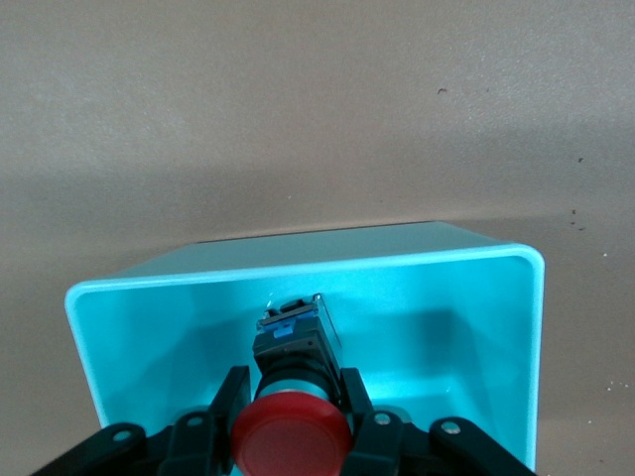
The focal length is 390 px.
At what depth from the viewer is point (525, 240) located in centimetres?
17.5

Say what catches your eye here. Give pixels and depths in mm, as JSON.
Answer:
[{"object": "red button", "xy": [291, 436], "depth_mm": 113}, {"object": "blue bin", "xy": [297, 266], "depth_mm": 118}]

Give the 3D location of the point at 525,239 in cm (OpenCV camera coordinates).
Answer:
(9.4, -0.1, 17.5)

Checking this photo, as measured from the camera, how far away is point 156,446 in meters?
0.111

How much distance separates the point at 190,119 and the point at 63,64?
0.189 ft

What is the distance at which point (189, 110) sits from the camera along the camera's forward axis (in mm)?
165

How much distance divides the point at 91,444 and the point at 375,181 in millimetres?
137

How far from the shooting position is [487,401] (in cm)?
15.0

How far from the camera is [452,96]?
0.161 meters

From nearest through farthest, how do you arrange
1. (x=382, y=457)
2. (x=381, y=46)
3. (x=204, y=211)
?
(x=382, y=457), (x=381, y=46), (x=204, y=211)

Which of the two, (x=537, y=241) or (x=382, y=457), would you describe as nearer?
(x=382, y=457)

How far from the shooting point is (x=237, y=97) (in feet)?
0.536

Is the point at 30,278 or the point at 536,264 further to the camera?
the point at 30,278

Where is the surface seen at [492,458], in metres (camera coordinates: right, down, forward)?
(0.043, 0.054, 0.095)

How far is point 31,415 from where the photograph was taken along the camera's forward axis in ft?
0.685

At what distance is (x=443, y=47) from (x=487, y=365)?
128 mm

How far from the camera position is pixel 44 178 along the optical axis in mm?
175

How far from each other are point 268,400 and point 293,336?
0.034 m
